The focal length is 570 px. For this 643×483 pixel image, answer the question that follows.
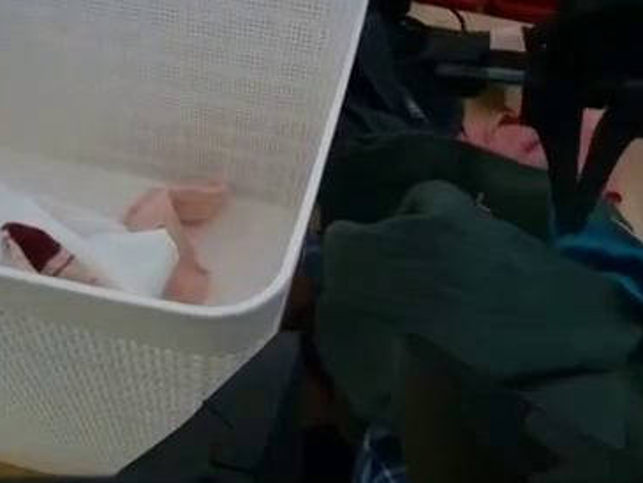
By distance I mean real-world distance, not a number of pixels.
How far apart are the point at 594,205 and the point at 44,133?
42.5cm

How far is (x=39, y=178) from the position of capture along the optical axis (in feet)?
1.571

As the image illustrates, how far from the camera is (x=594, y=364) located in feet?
0.851

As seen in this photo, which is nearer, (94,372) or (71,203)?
(94,372)

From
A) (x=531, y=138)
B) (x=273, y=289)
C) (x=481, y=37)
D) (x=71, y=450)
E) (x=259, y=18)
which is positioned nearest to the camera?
(x=273, y=289)

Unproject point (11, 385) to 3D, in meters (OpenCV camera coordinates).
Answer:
(-0.120, 0.055, 0.212)

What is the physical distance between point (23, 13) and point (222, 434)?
0.447 metres

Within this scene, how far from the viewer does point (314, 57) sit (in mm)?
402

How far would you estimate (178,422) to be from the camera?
0.214 m

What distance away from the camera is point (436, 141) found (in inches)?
17.21

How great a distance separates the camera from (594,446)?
0.065m

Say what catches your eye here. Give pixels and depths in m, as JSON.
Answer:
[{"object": "green garment", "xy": [487, 291], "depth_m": 0.227}]

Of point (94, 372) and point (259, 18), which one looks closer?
point (94, 372)

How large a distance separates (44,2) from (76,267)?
0.198 m

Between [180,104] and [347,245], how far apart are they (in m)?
0.270

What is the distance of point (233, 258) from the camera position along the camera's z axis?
44.3 cm

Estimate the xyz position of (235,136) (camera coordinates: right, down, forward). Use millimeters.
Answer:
(-69, -83, 454)

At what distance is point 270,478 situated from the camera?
0.209 feet
